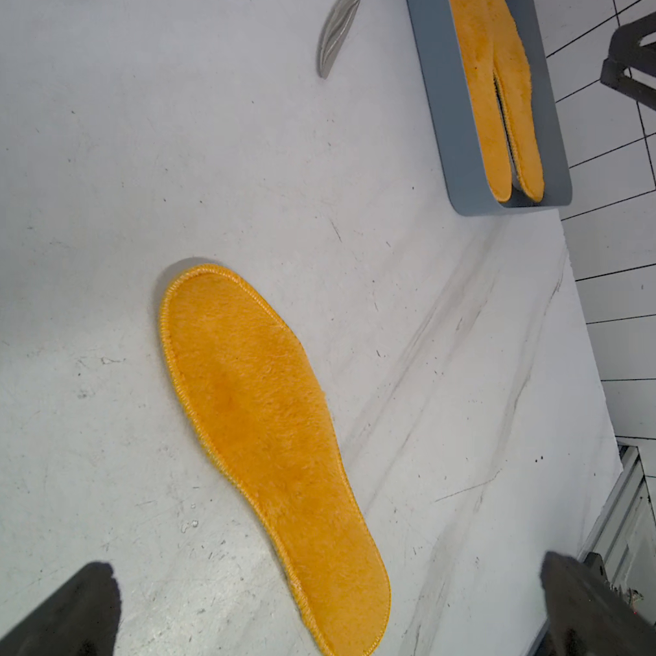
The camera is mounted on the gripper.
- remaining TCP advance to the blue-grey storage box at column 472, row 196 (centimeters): 32.7
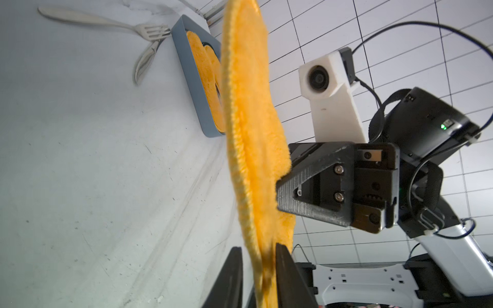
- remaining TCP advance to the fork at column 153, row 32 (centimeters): 34.4
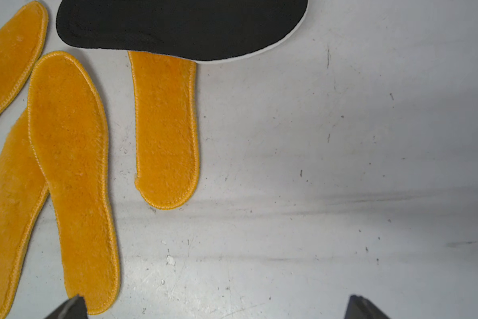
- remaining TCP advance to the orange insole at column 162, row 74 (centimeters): 19.0
